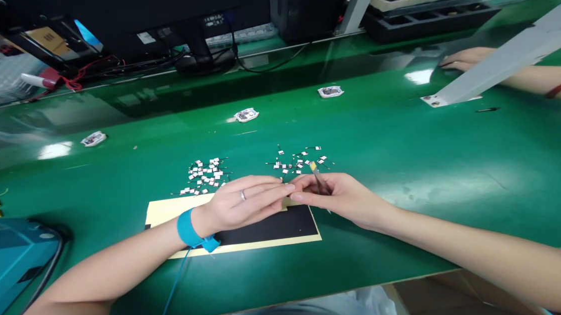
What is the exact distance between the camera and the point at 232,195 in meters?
0.154

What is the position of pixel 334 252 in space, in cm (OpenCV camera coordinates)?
(6.9, 16.5, 22.1)

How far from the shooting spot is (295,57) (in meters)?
0.440

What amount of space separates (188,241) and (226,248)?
66mm

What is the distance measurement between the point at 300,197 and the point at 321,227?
0.099m

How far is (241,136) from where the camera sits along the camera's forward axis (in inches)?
12.55

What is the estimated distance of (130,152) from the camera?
11.60 inches

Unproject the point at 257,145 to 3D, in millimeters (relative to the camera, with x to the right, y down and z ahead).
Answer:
(-48, -32, 306)

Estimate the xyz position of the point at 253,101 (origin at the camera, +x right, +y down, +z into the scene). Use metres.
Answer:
(-0.068, -0.182, 0.372)

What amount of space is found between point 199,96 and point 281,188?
653 mm

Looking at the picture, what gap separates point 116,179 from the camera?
259 mm

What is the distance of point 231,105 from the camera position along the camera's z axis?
1.192 ft

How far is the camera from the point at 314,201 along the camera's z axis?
0.586ft

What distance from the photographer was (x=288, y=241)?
0.729 feet

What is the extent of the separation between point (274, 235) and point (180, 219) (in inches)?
5.25

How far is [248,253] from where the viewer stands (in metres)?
0.212
